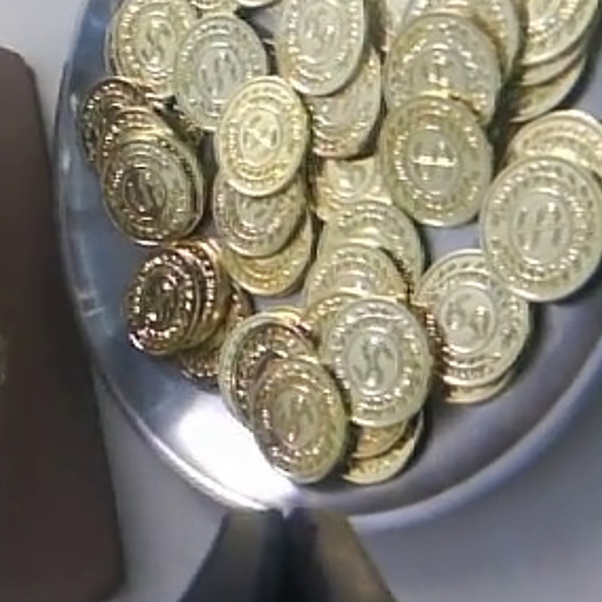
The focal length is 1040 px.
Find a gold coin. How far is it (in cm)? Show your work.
Location: (301, 427)
Endpoints: (283, 360), (313, 481)
Apparent span = sqrt((313 - 283)^2 + (481 - 360)^2) = 125 px
Real span: about 3.4 cm
Depth = focal length * real span / apparent span = 1040 * 3.4 / 125 = 28.3 cm
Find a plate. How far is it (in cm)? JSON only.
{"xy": [480, 448], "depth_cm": 25.5}
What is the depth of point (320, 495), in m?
0.282
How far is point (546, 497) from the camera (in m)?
0.254
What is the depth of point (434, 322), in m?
0.265
